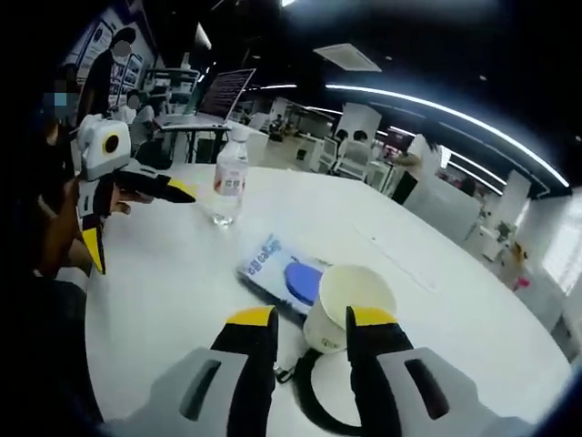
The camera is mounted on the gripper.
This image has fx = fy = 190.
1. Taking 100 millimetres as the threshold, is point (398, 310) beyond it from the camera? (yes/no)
Yes
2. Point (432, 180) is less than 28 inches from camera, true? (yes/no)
No
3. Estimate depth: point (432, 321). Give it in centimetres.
27.7 centimetres or so.
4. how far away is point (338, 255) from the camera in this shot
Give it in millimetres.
I'd estimate 386 millimetres.
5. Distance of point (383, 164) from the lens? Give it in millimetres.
Roughly 3226 millimetres.
